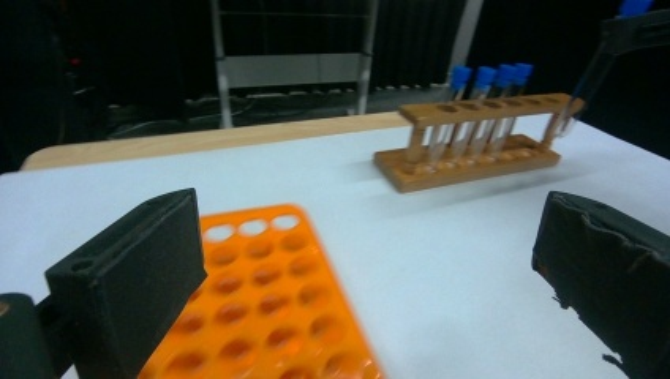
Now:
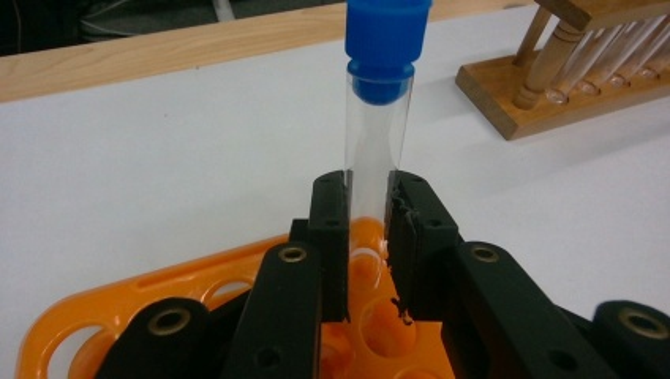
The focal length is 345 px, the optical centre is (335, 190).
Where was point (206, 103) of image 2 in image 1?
[212, 168]
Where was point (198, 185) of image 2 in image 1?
[202, 208]
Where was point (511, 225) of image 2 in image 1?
[393, 234]
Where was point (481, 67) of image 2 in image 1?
[387, 153]
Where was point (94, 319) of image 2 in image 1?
hidden
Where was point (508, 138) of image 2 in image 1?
[401, 191]
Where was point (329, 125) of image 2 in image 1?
[288, 182]
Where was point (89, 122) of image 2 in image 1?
[138, 176]
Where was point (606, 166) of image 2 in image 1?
[460, 207]
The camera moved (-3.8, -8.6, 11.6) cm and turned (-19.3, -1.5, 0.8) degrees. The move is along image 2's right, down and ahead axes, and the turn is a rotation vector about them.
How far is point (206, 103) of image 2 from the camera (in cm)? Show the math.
In image 1: (212, 168)
Lens distortion: small
With the camera's turn undone = (212, 168) rotated by (19.3, 1.5, -0.8) degrees = (211, 47)
Parallax in y = 47 - 103 = -56 px
Pixels from centre = 47 - 190 = -143 px
Depth = (focal length · move down - pixels from centre · move ahead) / parallax = (345 · (-8.6) - (-143) · 11.6) / (-56) = (-2967 - (-1658.8)) / (-56) = -1308.2 / (-56) = 23.4 cm
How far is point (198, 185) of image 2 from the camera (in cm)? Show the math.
In image 1: (202, 208)
Lens distortion: small
With the camera's turn undone = (202, 208) rotated by (19.3, 1.5, -0.8) degrees = (207, 91)
Parallax in y = 91 - 185 = -94 px
Pixels from centre = 91 - 190 = -99 px
Depth = (focal length · move down - pixels from centre · move ahead) / parallax = (345 · (-8.6) - (-99) · 11.6) / (-94) = (-2967 - (-1148.4)) / (-94) = -1818.6 / (-94) = 19.3 cm
